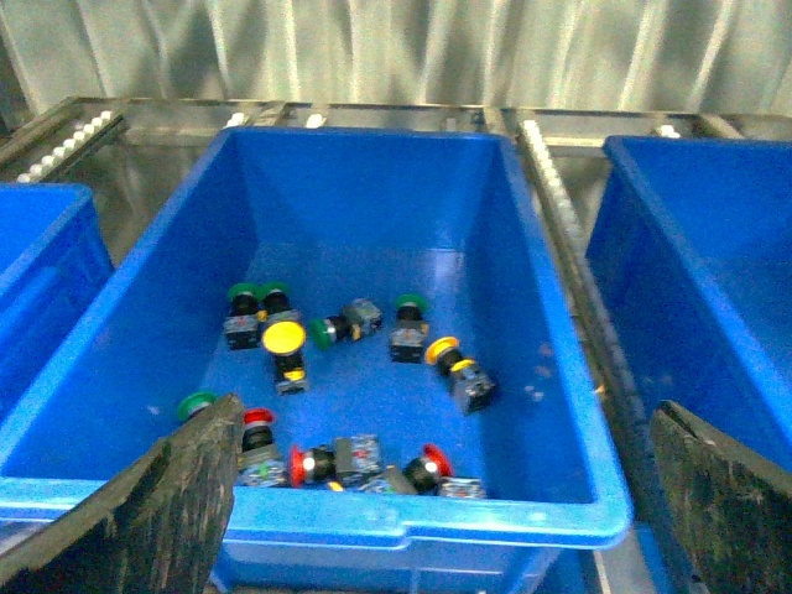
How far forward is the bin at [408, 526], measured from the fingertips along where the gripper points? Roughly 73 mm ahead of the tips.
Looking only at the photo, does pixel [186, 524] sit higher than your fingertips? No.
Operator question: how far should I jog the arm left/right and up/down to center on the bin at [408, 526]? 2 mm left and 141 mm down should do it.
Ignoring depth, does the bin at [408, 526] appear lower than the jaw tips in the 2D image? Yes.
